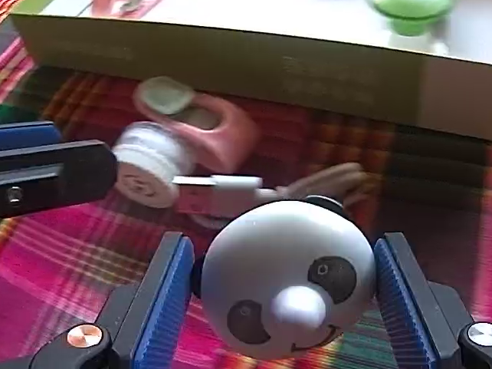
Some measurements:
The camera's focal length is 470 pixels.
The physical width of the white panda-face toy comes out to 43 mm.
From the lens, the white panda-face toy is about 106 mm away.
